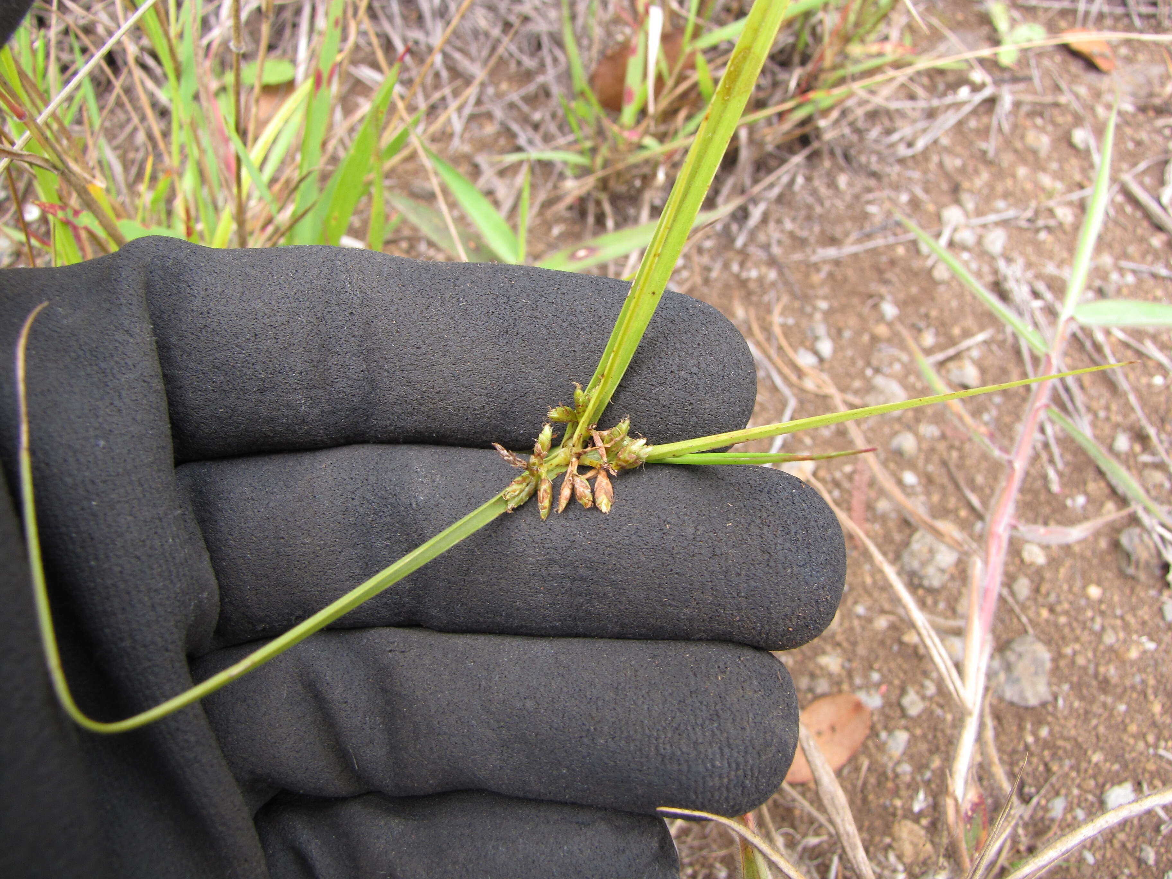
The span of the dead brown leaf at <832, 732> from edge to edge is 0.01 m.
Measured across, the small pebble at <1022, 673> comes to 0.01 m.
Of the glove finger at <516, 558> and the dead brown leaf at <832, 732>, the lower depth value goes to the glove finger.
Side to side, the width of the glove finger at <516, 558> is about 0.02 m.
Physically, the glove finger at <516, 558> is about 0.08 m in length.
Measured along its longest side, the green grass blade at <839, 416> is about 0.06 m.
